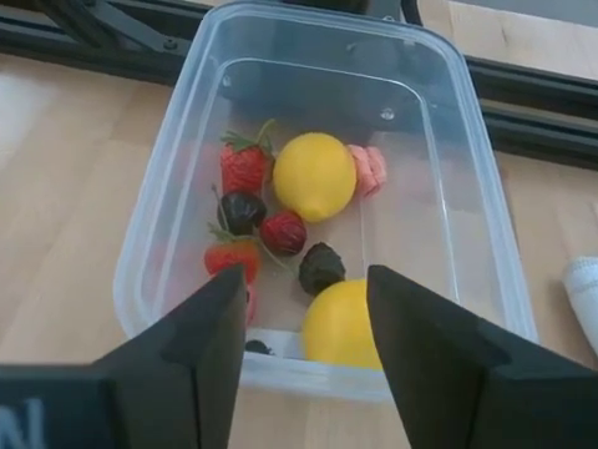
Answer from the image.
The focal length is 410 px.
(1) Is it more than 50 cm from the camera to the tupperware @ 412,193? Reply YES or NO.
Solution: NO.
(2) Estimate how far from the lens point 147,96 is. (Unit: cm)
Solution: ~26.6 cm.
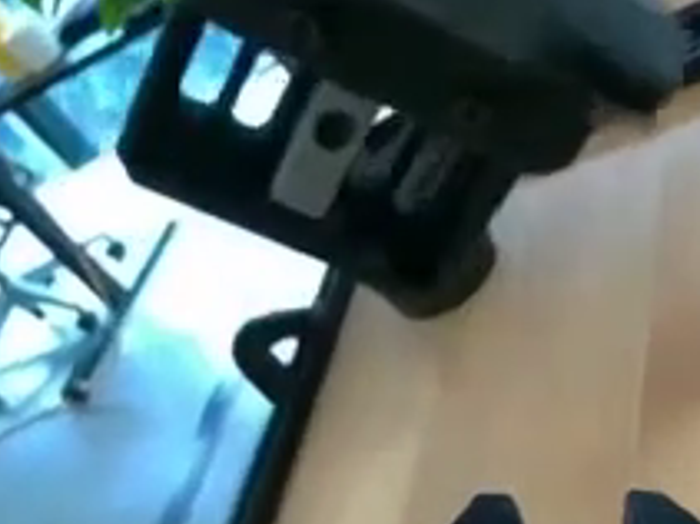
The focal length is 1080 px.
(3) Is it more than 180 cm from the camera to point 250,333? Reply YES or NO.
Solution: NO.
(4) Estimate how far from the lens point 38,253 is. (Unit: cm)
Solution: ~381.1 cm.
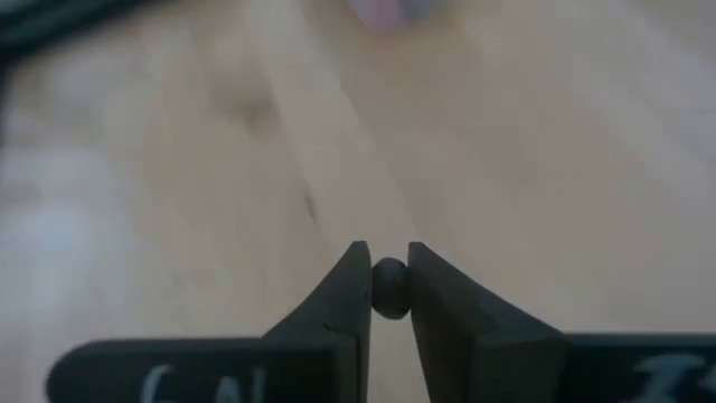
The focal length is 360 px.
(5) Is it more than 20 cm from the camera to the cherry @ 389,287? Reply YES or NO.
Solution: NO.
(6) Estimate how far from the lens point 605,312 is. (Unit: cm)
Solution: ~16.0 cm.
